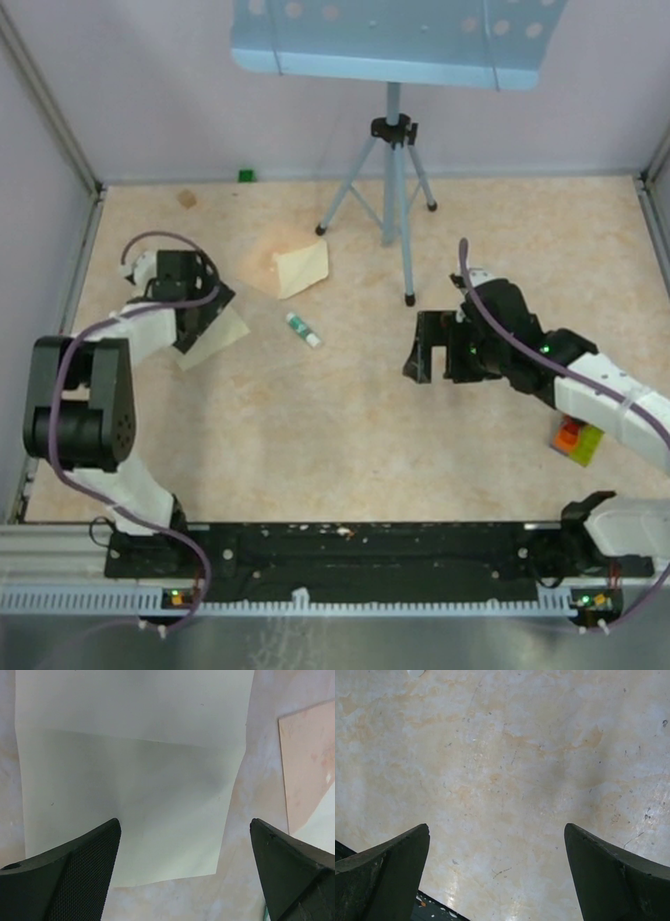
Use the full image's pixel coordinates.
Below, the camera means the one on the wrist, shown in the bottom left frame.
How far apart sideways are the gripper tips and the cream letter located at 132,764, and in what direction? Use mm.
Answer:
Left 34 millimetres.
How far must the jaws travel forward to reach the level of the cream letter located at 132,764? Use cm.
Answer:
2.8 centimetres.
